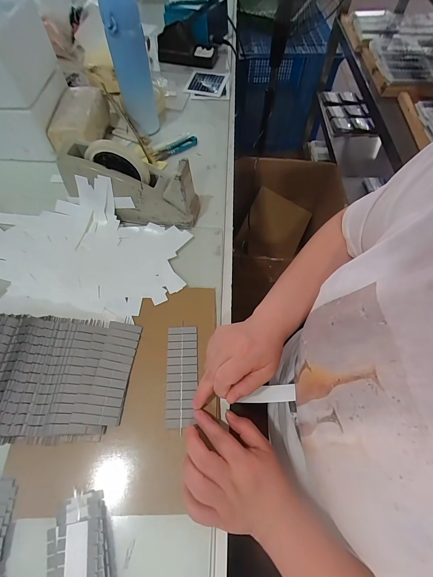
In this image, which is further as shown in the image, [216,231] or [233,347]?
[216,231]

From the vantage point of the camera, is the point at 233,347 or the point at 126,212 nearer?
the point at 233,347

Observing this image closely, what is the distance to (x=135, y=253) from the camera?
0.450 metres

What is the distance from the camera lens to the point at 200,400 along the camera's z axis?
33.0 centimetres

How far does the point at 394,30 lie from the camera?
3.545 ft

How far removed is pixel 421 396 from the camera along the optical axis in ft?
0.668

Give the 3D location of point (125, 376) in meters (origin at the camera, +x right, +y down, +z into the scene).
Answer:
(-0.116, 0.113, 0.357)

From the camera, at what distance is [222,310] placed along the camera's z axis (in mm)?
419

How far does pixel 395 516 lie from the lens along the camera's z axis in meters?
0.198

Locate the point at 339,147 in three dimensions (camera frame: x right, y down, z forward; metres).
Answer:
(0.523, -0.599, 1.190)

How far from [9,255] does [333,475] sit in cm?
52.5

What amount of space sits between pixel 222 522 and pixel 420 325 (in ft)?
0.865

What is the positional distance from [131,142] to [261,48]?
124.5 cm

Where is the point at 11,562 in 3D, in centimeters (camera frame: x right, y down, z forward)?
(-20.3, 27.0, 27.6)

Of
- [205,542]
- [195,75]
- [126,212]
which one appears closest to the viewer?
[205,542]

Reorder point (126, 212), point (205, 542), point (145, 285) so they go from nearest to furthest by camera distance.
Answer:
point (205, 542) < point (145, 285) < point (126, 212)

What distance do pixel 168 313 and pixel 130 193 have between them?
204 mm

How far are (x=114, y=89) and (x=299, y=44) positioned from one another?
108.1 centimetres

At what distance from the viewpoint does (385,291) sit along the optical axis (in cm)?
24.3

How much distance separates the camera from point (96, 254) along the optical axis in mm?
442

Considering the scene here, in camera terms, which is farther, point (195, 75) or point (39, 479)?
point (195, 75)

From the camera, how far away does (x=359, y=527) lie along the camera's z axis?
22.0cm

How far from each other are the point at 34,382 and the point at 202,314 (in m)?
0.217
